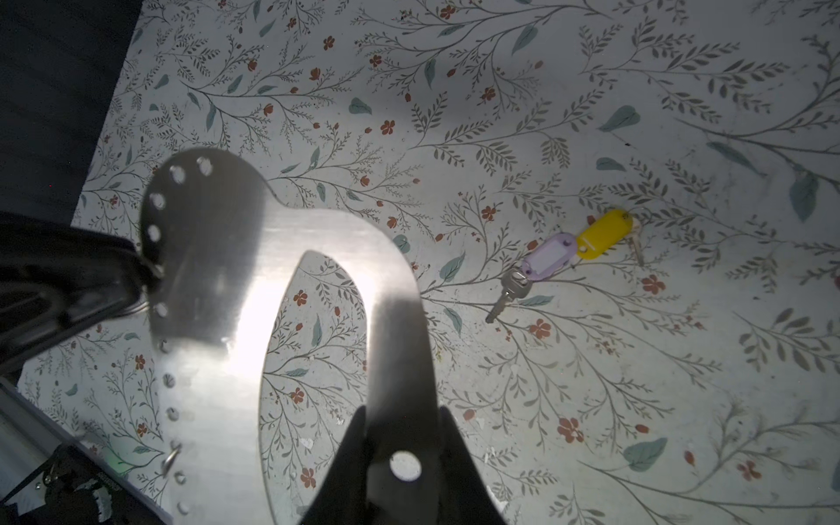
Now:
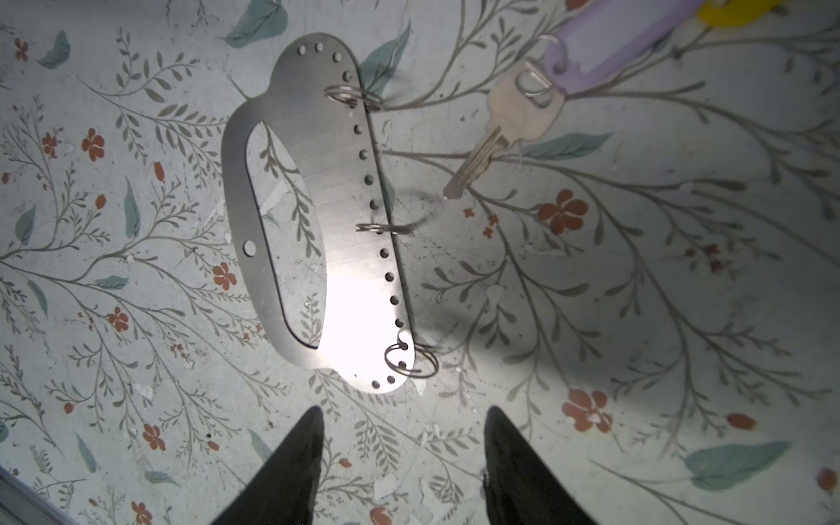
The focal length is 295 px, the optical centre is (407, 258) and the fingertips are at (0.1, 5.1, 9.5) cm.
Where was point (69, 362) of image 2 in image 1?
[255, 427]
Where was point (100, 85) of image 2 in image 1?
[310, 270]
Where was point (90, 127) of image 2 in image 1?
[300, 289]
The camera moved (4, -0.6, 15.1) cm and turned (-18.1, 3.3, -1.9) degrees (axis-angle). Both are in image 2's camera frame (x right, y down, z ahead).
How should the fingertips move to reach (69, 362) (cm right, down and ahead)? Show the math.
In image 1: (255, 427)
Lens distortion: small
Corrected for the turn = (255, 427) rotated by (18.1, -3.3, 1.9) degrees = (248, 317)
Disparity in x = 248 - 69 = 179 px
Pixels from centre = 248 - 407 = -159 px
Depth = (focal length * move right - pixels from centre * move ahead) / disparity = (295 * 4 - (-159) * 15.1) / 179 = (1180 - (-2400.9)) / 179 = 3580.9 / 179 = 20.0 cm
Right of the camera: about -23.0 cm
Down from the camera: about 6.7 cm
From the fingertips = (right, down, depth) - fingertips = (-23.0, 6.7, 20.0) - (0.1, 5.1, 9.5) = (-23.1, 1.6, 10.5) cm
Would closing now pinch that exact spot? no
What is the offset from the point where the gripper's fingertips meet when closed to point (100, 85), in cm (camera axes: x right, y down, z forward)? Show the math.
In image 1: (310, 270)
Lens distortion: small
Corrected for the turn = (310, 270) rotated by (18.1, -3.3, 1.9) degrees = (288, 170)
Disparity in x = 288 - 100 = 188 px
Pixels from centre = 288 - 407 = -119 px
Depth = (focal length * move right - pixels from centre * move ahead) / disparity = (295 * 4 - (-119) * 15.1) / 188 = (1180 - (-1796.9)) / 188 = 2976.9 / 188 = 15.8 cm
Right of the camera: about -16.5 cm
Down from the camera: about -8.6 cm
From the fingertips = (right, down, depth) - fingertips = (-16.5, -8.6, 15.8) - (0.1, 5.1, 9.5) = (-16.6, -13.7, 6.3) cm
Would closing now pinch that exact spot? no
